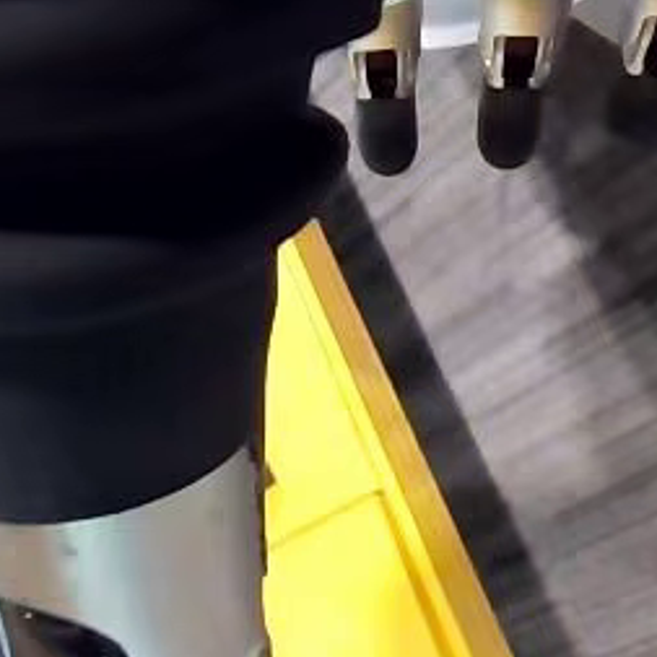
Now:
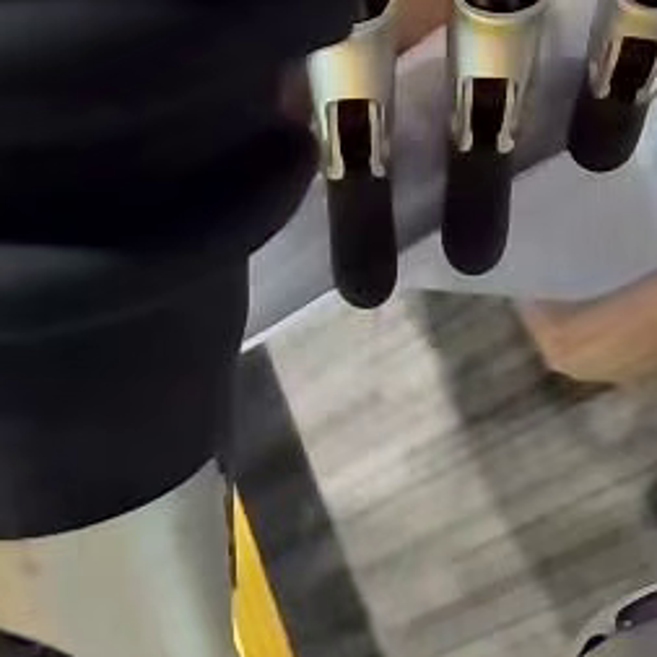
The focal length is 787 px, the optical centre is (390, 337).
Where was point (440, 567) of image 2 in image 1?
[586, 456]
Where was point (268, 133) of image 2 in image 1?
on the gripper
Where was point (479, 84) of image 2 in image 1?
on the gripper
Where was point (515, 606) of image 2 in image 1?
out of view
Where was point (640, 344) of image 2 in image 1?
out of view
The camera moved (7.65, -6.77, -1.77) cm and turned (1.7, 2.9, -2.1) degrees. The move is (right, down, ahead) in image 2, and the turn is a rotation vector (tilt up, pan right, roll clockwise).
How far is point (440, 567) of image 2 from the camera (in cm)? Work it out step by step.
In image 1: (586, 456)
Lens distortion: small
With the camera's turn undone = (586, 456) rotated by (-1.7, -2.9, 2.1) degrees = (540, 485)
Disparity in x = 540 − 440 = 100 px
Pixels from centre = 540 − 390 = 150 px
Depth = (focal length × move right − pixels from centre × move ahead) ÷ disparity = (787 × 7.65 − 150 × (-1.77)) ÷ 100 = (6020.55 − (-265.5)) ÷ 100 = 6286.05 ÷ 100 = 62.9 cm
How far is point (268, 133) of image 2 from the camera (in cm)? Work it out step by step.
In image 1: it moves with the camera, so can't triangulate
Depth by eye ≈ 6.4 cm
